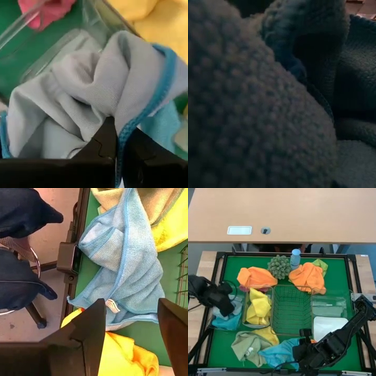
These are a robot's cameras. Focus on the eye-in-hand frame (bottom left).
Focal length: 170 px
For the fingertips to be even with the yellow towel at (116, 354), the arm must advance 0.111m.
